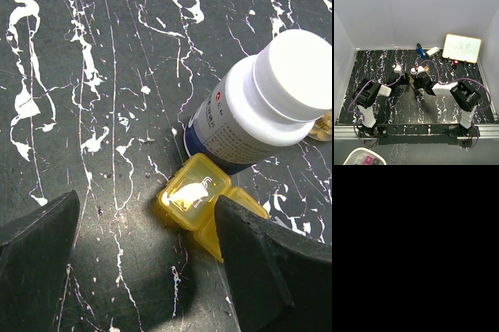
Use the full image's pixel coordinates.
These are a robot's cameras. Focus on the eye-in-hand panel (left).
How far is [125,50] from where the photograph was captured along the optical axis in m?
0.20

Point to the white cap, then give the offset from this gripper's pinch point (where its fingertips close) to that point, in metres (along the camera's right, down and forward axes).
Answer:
(301, 65), offset (0.069, -0.062, -0.031)

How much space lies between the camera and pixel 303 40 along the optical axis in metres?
0.12

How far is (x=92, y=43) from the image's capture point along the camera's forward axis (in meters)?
0.19

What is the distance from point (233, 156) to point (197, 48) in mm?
111

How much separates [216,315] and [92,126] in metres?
0.14

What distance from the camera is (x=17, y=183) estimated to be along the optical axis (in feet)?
0.49

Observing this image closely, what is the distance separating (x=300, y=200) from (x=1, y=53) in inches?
9.03

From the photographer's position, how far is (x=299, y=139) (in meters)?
0.14

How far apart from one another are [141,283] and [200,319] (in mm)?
41

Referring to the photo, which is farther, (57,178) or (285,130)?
(57,178)

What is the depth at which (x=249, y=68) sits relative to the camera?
0.13 m

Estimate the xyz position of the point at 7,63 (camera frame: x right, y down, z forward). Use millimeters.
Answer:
(-103, -67, 168)

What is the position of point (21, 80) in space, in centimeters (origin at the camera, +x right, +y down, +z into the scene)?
(-9.3, -5.5, 16.7)

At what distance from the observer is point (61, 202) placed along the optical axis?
125 millimetres

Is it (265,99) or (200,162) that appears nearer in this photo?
(265,99)

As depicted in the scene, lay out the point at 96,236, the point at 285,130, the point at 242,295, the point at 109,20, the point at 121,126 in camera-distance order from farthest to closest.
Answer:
the point at 109,20 > the point at 121,126 > the point at 96,236 > the point at 285,130 > the point at 242,295

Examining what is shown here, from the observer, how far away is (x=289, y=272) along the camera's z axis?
0.07 m
